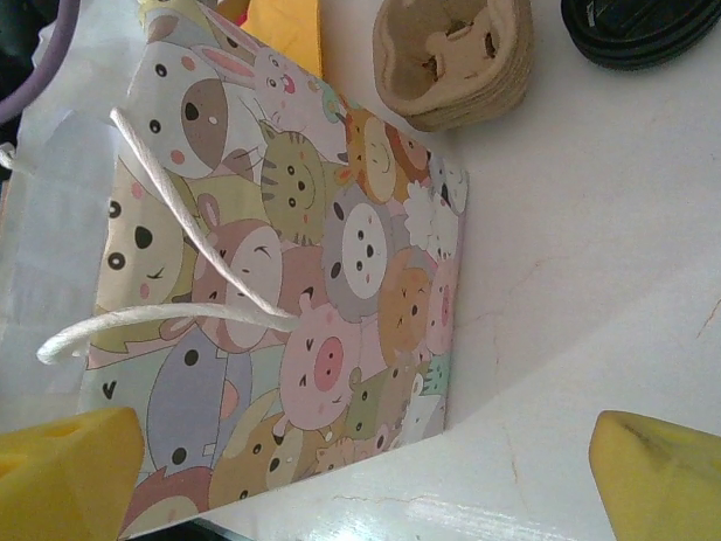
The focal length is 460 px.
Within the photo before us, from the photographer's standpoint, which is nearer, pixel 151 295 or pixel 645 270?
pixel 151 295

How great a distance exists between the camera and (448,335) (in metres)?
0.333

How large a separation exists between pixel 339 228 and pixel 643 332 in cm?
20.8

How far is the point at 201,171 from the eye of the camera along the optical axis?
0.138 metres

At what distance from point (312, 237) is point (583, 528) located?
0.853 ft

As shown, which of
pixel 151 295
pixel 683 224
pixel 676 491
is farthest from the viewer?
pixel 683 224

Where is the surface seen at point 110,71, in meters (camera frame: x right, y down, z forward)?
(-0.131, -0.104, 0.237)

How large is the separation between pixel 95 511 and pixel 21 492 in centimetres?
2.0

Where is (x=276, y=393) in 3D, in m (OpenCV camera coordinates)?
(-0.034, 0.049, 0.184)

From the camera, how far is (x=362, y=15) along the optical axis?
45.6cm

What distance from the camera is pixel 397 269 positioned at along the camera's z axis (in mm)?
256

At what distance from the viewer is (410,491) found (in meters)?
0.364

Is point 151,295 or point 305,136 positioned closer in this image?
point 151,295

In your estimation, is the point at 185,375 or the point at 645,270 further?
the point at 645,270

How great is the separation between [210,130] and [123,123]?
28mm

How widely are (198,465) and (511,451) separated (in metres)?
0.238

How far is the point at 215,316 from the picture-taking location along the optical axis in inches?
5.62

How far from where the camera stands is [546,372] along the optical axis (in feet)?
1.031

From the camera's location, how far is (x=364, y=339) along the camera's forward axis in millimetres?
232

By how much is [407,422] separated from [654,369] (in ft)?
0.507

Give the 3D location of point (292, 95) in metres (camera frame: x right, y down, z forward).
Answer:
(-0.026, -0.068, 0.179)

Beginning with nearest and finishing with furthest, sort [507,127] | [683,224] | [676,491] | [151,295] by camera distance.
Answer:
[676,491], [151,295], [683,224], [507,127]

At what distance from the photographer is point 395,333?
0.261 meters
